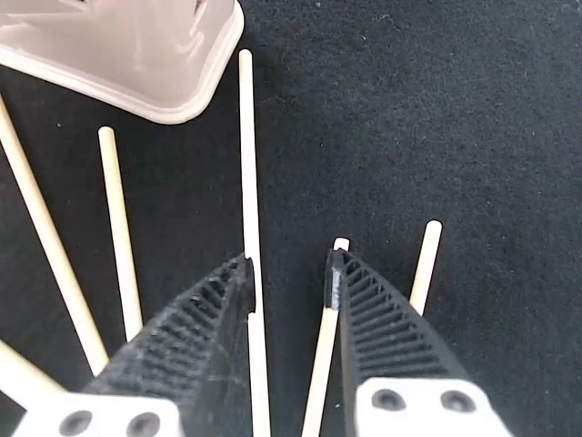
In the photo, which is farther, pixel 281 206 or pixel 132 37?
pixel 281 206

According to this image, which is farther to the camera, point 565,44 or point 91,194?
point 565,44

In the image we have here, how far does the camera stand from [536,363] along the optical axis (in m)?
0.159

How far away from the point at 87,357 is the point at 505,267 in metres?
0.164

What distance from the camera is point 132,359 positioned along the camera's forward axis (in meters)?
0.090

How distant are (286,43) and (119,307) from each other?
0.133 meters

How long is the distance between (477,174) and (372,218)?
0.171 ft

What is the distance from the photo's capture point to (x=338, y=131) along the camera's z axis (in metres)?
0.180

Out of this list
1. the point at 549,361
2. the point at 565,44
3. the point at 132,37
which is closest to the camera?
the point at 132,37

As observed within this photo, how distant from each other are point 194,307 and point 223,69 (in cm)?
11.5

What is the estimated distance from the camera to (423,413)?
73mm

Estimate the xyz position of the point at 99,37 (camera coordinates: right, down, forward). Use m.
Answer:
(-0.060, -0.056, 0.133)

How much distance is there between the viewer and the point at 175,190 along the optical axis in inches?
6.50

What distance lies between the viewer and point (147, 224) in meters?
0.160

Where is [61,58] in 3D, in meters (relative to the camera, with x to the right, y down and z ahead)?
(-0.086, -0.060, 0.160)

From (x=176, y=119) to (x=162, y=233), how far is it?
0.160 feet

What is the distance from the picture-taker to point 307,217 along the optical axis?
6.59 inches

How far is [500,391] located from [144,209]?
0.152m

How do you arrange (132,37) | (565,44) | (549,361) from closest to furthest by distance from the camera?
(132,37), (549,361), (565,44)

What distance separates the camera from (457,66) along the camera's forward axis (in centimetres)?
19.4

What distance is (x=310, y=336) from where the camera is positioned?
0.506 feet

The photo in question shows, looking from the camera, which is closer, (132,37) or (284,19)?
(132,37)

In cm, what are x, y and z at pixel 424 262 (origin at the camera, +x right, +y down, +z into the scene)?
(5.6, 2.0, 16.6)
